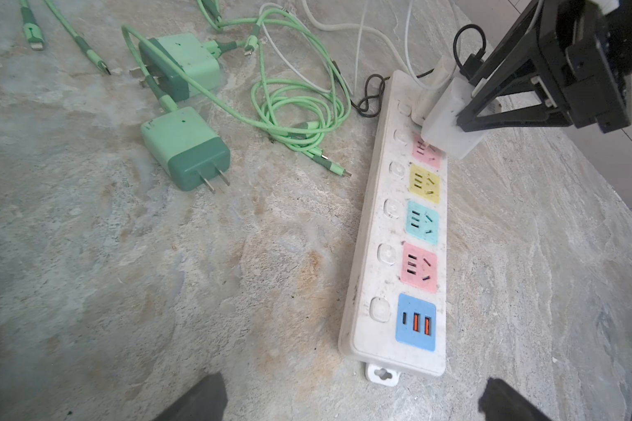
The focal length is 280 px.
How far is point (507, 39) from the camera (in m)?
0.211
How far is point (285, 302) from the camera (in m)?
0.209
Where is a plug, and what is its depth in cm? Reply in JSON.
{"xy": [187, 148], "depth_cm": 19.8}
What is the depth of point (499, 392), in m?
0.082
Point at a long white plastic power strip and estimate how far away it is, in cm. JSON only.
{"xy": [393, 312], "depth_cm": 20.6}
